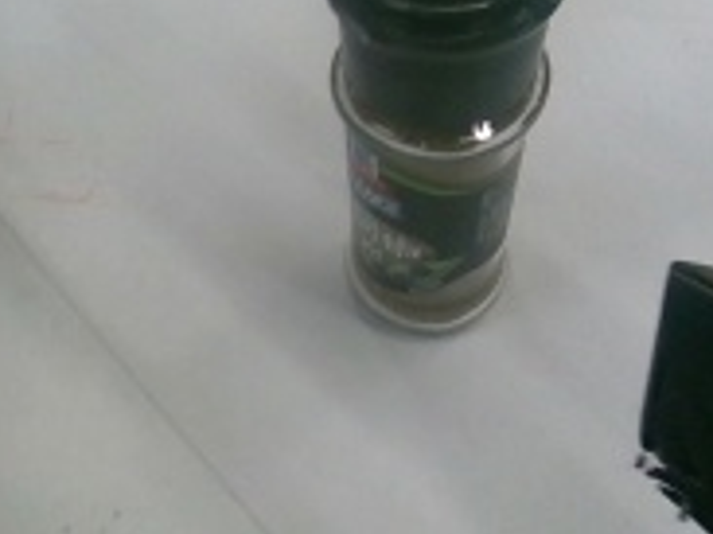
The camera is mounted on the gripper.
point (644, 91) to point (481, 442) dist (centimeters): 12.3
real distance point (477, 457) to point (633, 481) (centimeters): 3.4
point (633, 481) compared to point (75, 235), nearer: point (633, 481)
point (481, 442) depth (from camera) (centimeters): 21.2
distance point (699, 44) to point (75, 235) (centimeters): 19.8
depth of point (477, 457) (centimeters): 21.0
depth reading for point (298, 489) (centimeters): 20.6
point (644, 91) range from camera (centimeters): 26.8
